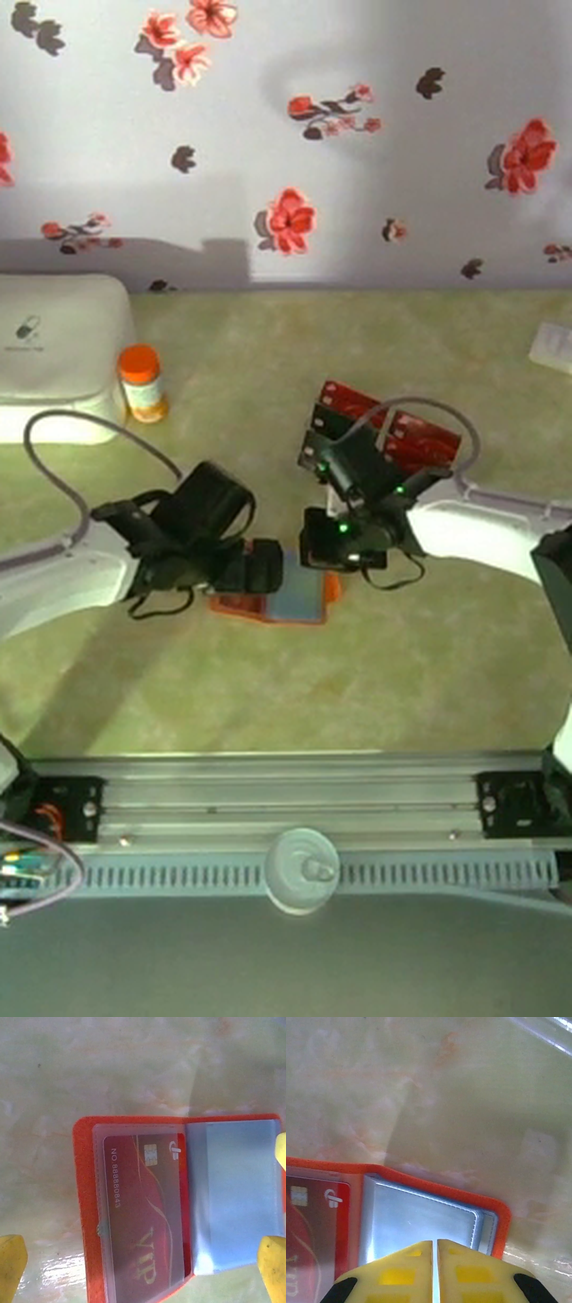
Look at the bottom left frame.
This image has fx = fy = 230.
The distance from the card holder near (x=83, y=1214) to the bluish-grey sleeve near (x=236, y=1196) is 0.102 m.
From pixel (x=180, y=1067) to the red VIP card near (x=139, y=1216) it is 0.096 m.
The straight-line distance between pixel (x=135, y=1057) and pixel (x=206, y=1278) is 0.153 m.
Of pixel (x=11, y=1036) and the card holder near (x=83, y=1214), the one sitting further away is pixel (x=11, y=1036).
